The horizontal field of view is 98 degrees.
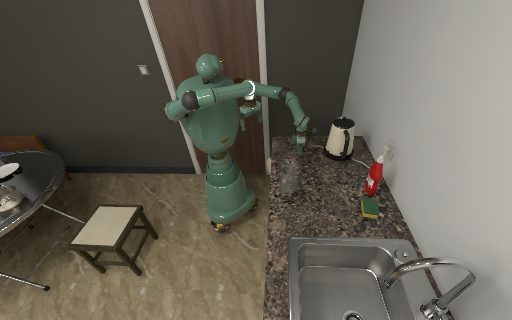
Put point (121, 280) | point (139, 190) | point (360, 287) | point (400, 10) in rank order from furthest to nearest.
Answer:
point (139, 190) → point (121, 280) → point (400, 10) → point (360, 287)

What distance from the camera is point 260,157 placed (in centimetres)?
247.5

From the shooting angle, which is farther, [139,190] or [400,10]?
[139,190]

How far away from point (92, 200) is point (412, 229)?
2.95m

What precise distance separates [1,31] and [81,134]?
1.02 meters

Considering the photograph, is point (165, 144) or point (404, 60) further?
point (165, 144)

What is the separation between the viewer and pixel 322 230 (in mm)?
1001

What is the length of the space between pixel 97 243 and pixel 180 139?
3.957ft

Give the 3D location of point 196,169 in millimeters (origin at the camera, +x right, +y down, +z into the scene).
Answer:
(-710, 113, 2659)

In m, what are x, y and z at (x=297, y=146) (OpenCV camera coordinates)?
(0.265, -0.086, 1.422)

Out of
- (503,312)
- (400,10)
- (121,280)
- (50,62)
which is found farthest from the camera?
(50,62)

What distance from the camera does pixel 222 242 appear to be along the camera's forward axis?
1.99 meters

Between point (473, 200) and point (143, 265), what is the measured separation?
2.15 meters

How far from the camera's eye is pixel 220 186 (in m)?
1.79

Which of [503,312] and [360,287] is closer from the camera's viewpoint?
[503,312]

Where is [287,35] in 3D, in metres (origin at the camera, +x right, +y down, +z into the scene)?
(0.238, -0.940, 1.683)

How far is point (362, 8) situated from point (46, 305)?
124.86 inches

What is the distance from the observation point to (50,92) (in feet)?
7.13

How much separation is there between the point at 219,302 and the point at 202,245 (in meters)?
0.50

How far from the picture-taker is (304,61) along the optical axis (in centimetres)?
179.1

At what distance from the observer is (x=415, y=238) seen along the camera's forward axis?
93.4cm

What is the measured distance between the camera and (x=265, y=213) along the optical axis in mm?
2198

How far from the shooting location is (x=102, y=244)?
1.55m
